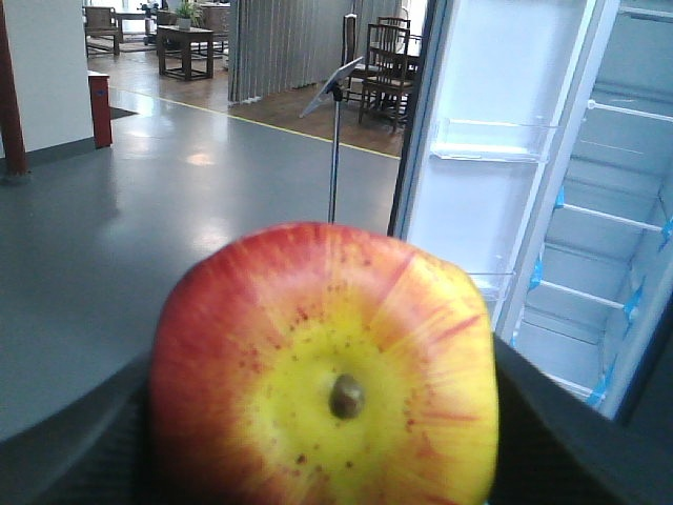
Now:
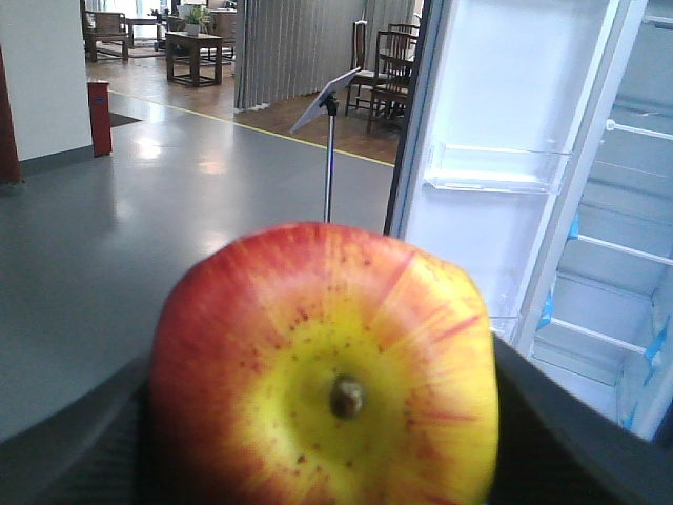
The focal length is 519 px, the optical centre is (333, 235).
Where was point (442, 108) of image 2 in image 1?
[446, 89]
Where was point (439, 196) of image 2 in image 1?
[443, 167]
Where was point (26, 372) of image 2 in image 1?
[52, 346]
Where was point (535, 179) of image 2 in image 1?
[526, 151]
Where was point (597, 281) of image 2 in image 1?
[581, 250]
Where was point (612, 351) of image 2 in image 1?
[595, 314]
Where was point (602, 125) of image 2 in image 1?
[583, 105]
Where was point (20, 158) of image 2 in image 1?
[27, 149]
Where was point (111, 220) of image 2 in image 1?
[114, 209]
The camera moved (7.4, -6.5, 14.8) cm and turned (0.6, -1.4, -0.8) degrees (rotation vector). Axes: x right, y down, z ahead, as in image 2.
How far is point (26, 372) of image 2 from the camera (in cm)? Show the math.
Same point in image 1: (52, 346)
Lens distortion: small
Without the rotation = (52, 346) rotated by (-0.6, 1.4, 0.8) degrees = (66, 346)
Disparity in x = 66 - 26 = 40 px
Pixels from centre = 66 - 333 = -267 px
Depth = (focal length × move right - pixels from centre × move ahead) / disparity = (519 × 7.4 - (-267) × 14.8) / 40 = (3840.6 - (-3951.6)) / 40 = 7792.2 / 40 = 194.8 cm
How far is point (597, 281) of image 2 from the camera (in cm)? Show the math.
Same point in image 1: (581, 250)
Lens distortion: small
Without the rotation = (581, 250) rotated by (-0.6, 1.4, 0.8) degrees = (597, 259)
Disparity in y = 259 - 281 = -22 px
Pixels from centre = 259 - 235 = 24 px
Depth = (focal length × move down - pixels from centre × move ahead) / disparity = (519 × (-6.5) - 24 × 14.8) / (-22) = (-3373.5 - 355.2) / (-22) = -3728.7 / (-22) = 169.5 cm
